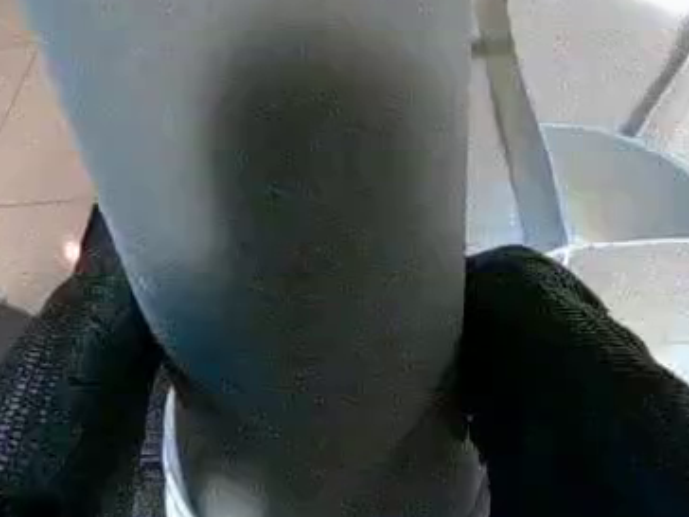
What's the distance to point (241, 125) from the camera position?
Answer:
2.5 inches
Along the viewing direction, how far away is point (256, 67)?
Answer:
2.4 inches
Find the distance between point (250, 165) and the camera.
Answer:
2.6 inches
Now find how far point (205, 40) is from point (241, 125).
Answer:
0.3 inches
How much is the distance from point (250, 165) to point (248, 188)?
Answer:
0.1 inches
How far into the scene is point (248, 188), counting from the camera?
Answer:
2.6 inches
Depth of point (250, 71) from the viewer?
Answer:
2.4 inches
From the viewpoint of this shot, is point (205, 40) under 5.2 inches away? (Y/N)
Answer:
Y
